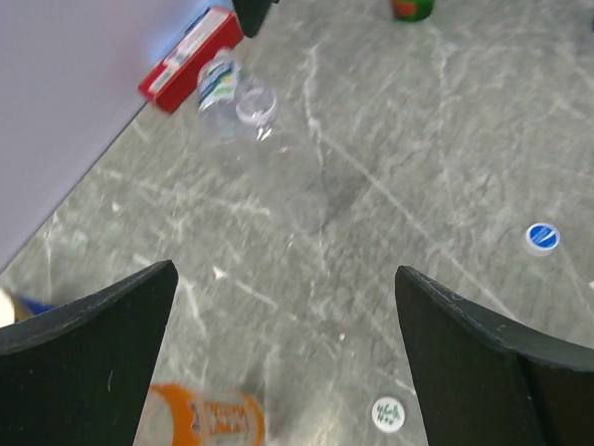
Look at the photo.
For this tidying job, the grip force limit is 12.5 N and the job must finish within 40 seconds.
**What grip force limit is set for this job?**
The grip force limit is 12.5 N.

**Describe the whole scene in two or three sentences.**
A gripper with two black fingers is above a grey, speckled surface with pale veins. A clear plastic bottle, a red box, an orange object and two small round caps are spread around on it. Parts of a few other items show at the edges of the photo.

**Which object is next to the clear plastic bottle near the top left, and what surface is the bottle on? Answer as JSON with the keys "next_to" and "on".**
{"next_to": "red box", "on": "grey speckled surface"}

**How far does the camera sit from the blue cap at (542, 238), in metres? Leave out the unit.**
0.382

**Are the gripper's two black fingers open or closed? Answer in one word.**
Open

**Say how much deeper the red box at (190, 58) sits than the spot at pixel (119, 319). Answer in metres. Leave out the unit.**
0.480

